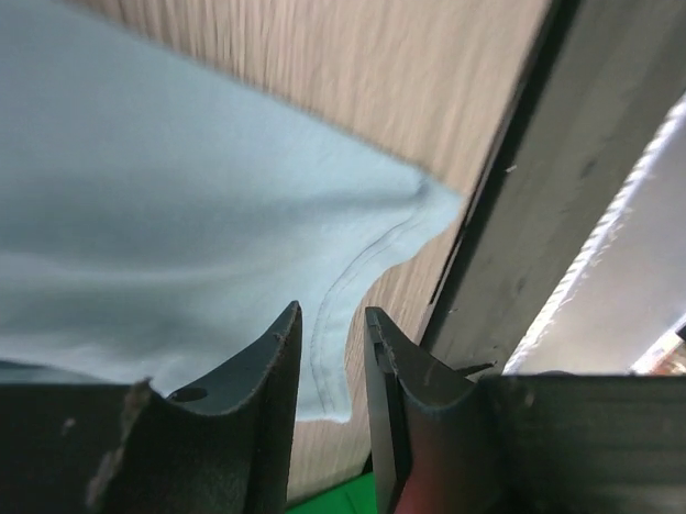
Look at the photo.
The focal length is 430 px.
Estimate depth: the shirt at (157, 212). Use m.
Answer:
0.147 m
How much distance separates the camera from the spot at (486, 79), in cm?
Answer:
17.4 cm
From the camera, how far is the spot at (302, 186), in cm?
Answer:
16.5 cm
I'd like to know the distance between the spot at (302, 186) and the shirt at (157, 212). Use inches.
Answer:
2.1 in
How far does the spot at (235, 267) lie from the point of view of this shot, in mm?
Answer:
175 mm
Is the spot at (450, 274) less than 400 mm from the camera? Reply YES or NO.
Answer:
YES
